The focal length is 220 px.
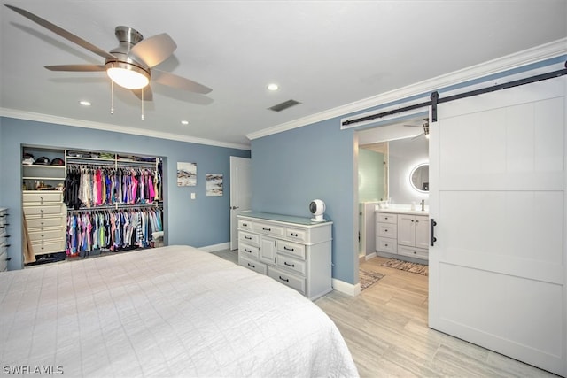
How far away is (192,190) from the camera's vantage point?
466cm

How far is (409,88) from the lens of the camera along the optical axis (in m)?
2.30

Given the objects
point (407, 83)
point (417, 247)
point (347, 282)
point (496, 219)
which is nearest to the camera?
point (496, 219)

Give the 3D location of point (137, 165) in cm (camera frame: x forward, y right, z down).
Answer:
(500, -324, -51)

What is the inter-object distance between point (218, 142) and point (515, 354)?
5153 millimetres

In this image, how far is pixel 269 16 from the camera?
135cm

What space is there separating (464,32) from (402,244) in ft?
12.0

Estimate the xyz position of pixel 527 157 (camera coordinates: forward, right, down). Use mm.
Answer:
(1726, 1875, -245)

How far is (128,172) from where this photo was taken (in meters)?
4.71

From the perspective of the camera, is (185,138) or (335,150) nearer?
(335,150)

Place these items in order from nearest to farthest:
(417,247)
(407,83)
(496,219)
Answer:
1. (496,219)
2. (407,83)
3. (417,247)

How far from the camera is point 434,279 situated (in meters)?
2.17

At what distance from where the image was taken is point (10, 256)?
298 centimetres

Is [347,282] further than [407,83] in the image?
Yes

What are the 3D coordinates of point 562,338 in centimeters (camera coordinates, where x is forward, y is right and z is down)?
(161, 200, 108)

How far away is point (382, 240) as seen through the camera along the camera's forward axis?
15.0 ft

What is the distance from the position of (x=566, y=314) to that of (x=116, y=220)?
604 cm

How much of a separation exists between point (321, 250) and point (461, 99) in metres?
2.15

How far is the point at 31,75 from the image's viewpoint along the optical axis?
2.03 m

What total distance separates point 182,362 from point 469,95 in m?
2.73

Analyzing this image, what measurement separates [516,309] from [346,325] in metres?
1.37

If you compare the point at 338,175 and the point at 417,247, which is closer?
the point at 338,175

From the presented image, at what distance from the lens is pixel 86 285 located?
1465 millimetres
